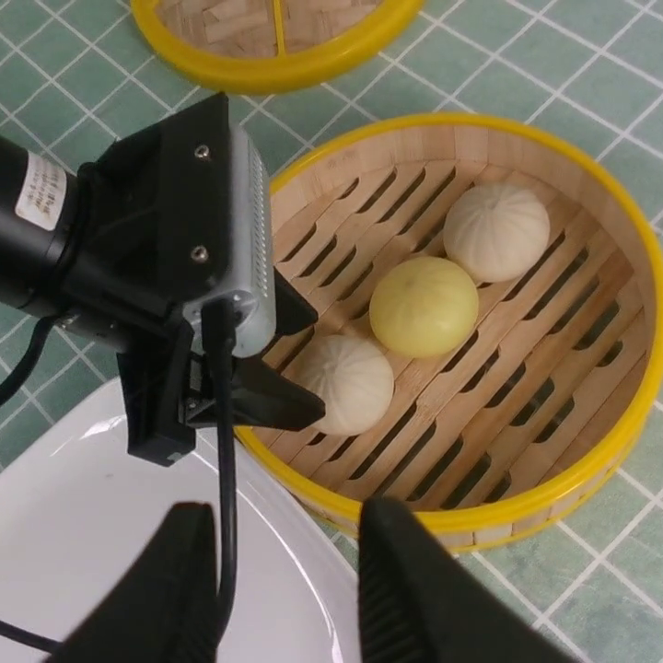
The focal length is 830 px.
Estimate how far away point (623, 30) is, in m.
0.52
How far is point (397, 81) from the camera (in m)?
0.55
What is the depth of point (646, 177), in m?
0.48
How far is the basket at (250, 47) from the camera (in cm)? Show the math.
True size: about 16.3 cm
Edge pixels: (152, 46), (384, 46)
Apparent size = 384 - 152 = 232 px
Distance = focal length * true size / apparent size = 830 * 16.3 / 232 = 58.3 cm
